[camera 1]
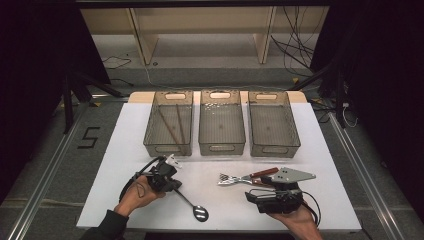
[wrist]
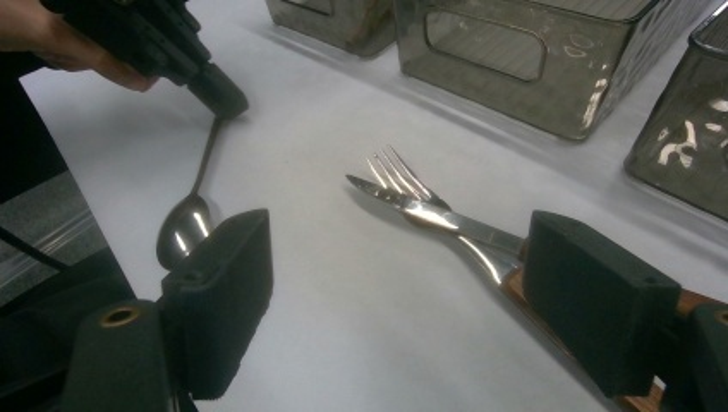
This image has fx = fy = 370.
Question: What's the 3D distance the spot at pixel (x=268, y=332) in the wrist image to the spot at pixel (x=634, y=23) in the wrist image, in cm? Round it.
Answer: 22

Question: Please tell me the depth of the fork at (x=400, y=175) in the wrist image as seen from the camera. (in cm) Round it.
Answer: 23

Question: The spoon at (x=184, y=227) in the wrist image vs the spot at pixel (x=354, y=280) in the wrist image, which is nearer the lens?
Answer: spot at pixel (x=354, y=280) in the wrist image

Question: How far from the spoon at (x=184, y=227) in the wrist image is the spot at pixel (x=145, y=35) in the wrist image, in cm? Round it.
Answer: 12

